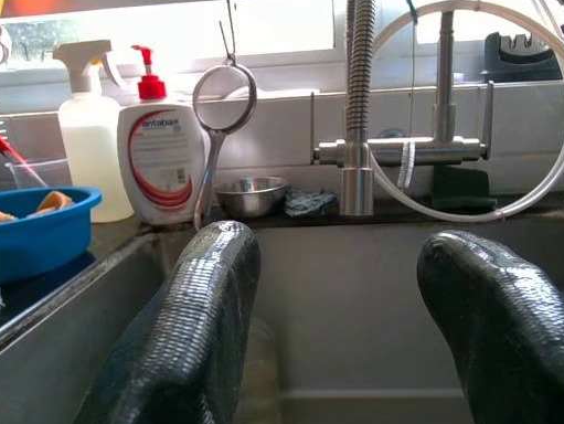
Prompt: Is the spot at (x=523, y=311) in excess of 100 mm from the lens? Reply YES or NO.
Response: NO

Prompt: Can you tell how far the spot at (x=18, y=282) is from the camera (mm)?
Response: Approximately 367 mm

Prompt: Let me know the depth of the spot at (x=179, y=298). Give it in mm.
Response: Approximately 66 mm

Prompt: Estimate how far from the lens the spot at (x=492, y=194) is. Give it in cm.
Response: Approximately 49.5 cm

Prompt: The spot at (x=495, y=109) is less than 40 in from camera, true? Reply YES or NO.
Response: YES

